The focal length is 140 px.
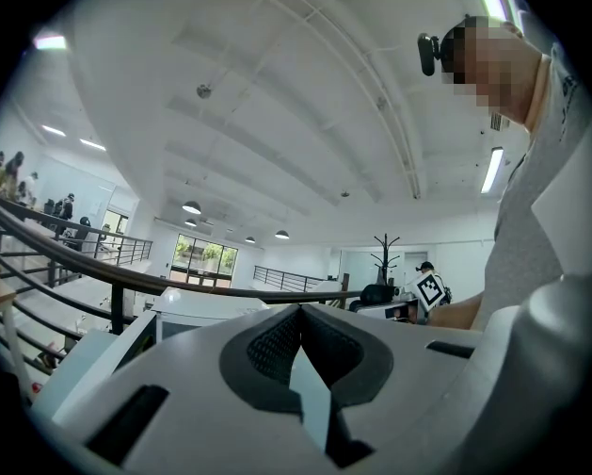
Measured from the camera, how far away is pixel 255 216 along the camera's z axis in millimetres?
6120

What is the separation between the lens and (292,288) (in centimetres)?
550.7

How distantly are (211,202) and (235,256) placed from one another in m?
2.768

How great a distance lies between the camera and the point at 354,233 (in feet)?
14.184

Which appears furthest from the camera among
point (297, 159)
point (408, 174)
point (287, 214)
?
point (287, 214)

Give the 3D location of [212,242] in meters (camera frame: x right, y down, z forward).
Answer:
(-4.090, 0.263, 6.382)

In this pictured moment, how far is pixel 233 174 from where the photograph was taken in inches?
152.63

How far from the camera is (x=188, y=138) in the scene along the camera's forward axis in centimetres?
253.0

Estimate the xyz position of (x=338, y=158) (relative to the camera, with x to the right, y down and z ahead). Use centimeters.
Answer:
(86.7, -161.7, 262.7)

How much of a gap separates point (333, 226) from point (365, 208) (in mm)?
1246

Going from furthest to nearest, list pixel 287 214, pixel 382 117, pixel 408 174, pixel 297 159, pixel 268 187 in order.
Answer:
pixel 287 214, pixel 268 187, pixel 297 159, pixel 408 174, pixel 382 117

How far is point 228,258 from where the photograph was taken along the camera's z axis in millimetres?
6423

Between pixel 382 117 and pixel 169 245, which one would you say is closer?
pixel 382 117

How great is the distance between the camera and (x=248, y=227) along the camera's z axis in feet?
22.022

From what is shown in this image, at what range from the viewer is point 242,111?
2.029 metres

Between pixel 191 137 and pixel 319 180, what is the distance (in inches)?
138.74

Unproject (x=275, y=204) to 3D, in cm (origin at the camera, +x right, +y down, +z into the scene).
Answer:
(-78.8, -127.2, 528.3)

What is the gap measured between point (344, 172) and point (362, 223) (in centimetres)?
173.1

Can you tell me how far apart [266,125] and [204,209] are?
16.073 feet

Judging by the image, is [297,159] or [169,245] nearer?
[297,159]

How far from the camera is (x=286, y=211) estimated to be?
18.807 ft

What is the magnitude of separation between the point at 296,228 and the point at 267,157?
337.8cm

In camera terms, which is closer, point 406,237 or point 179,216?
point 406,237
